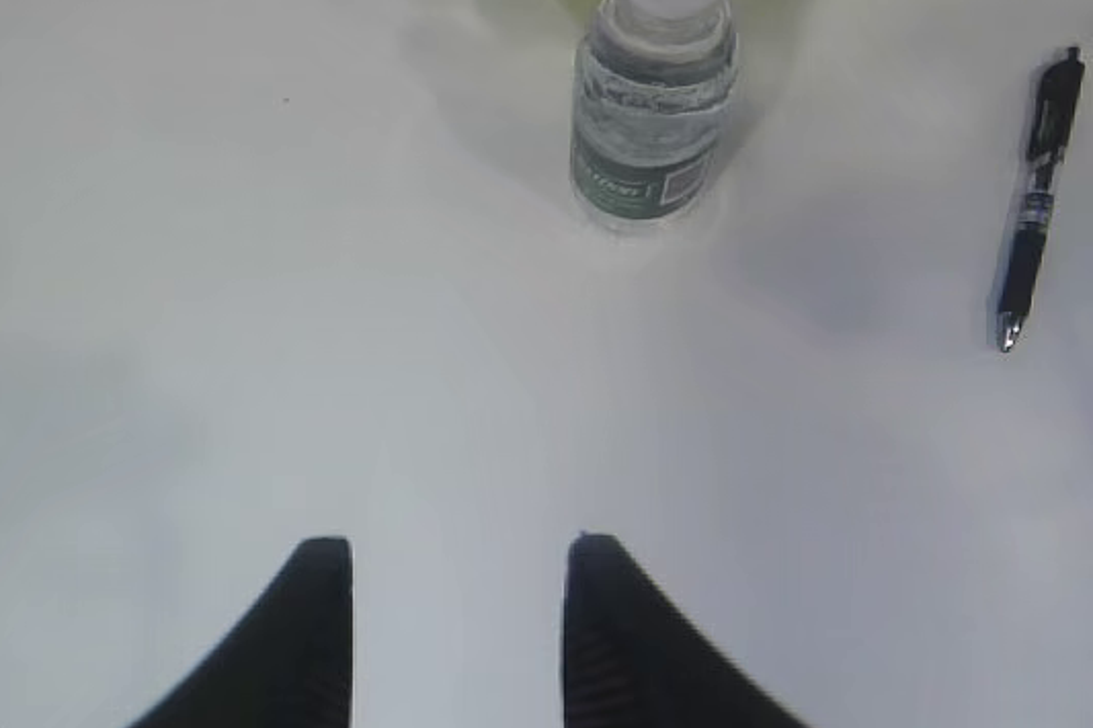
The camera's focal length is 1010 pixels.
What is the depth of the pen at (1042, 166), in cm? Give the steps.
Real size ≈ 14.0 cm
Edge pixels: (1003, 351), (1067, 52)
Size in the image = sqrt((1067 - 1003)^2 + (351 - 52)^2) = 306 px
Depth = focal length * real size / size in the image = 1010 * 14.0 / 306 = 46.2 cm
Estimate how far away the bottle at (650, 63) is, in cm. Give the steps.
Real size ≈ 5.5 cm
Edge pixels: (576, 60), (736, 68)
Size in the image = sqrt((736 - 576)^2 + (68 - 60)^2) = 160 px
Depth = focal length * real size / size in the image = 1010 * 5.5 / 160 = 34.7 cm
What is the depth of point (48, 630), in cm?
44.6
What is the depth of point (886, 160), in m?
0.454
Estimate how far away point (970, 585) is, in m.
0.404
